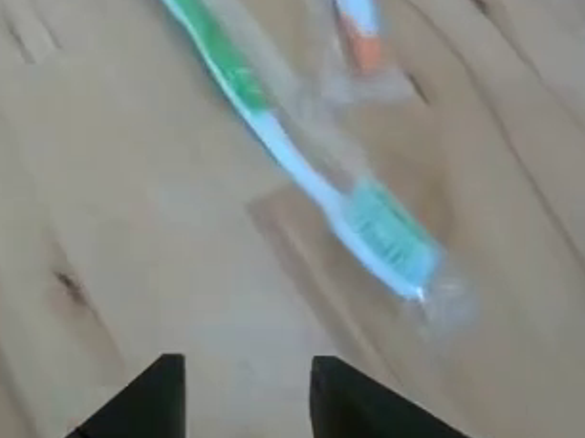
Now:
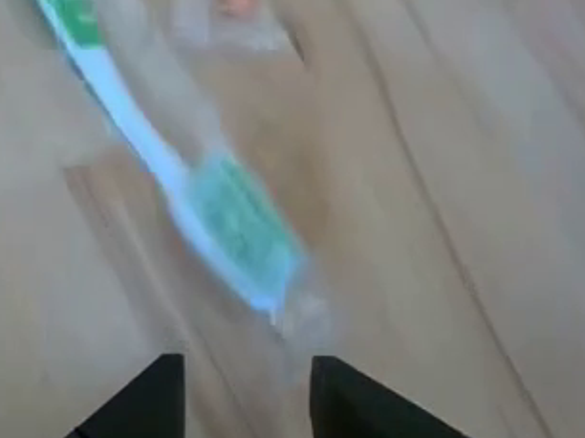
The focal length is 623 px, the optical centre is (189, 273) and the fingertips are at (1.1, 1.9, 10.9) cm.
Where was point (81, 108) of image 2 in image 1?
[256, 158]
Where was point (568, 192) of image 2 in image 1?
out of view
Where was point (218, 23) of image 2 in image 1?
[356, 82]
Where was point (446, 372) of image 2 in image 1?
[572, 342]
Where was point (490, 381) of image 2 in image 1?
out of view
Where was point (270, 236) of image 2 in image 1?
[411, 241]
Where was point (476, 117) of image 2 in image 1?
out of view
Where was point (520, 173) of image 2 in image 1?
out of view
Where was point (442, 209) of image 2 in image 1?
[559, 211]
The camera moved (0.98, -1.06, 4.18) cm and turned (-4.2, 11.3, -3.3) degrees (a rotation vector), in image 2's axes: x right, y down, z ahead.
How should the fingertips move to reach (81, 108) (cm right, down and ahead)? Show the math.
Match in image 1: (256, 158)
Lens distortion: small
Corrected for the turn = (256, 158) rotated by (4.2, -11.3, 3.3) degrees = (141, 111)
Disparity in x = 141 − 81 = 60 px
Pixels from centre = 141 − 189 = -48 px
Depth = (focal length × move right − pixels from centre × move ahead) ÷ disparity = (623 × 0.98 − (-48) × 4.18) ÷ 60 = (610.54 − (-200.64)) ÷ 60 = 811.18 ÷ 60 = 13.5 cm
Right of the camera = (x − centre x) × depth ÷ focal length = (81 − 189) × 13.5 ÷ 623 = -2.3 cm
Down from the camera = (y − centre y) × depth ÷ focal length = (108 − 273) × 13.5 ÷ 623 = -3.6 cm
Offset = (right, down, depth) − fingertips = (-2.3, -3.6, 13.5) − (1.1, 1.9, 10.9) = (-3.4, -5.5, 2.6) cm
Would the fingertips close on that exact spot? no
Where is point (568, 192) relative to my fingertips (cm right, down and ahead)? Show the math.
Match in image 1: out of view, so can't triangulate
Estimated depth ≈ 15.5 cm
Right of the camera = (x − centre x) × depth ÷ focal length = (568 − 189) × 15.5 ÷ 623 = 9.4 cm
Down from the camera = (y − centre y) × depth ÷ focal length = (192 − 273) × 15.5 ÷ 623 = -2.0 cm
Offset = (right, down, depth) − fingertips = (9.4, -2.0, 15.5) − (1.1, 1.9, 10.9) = (8.3, -3.9, 4.6) cm
Would the fingertips close on that exact spot? no
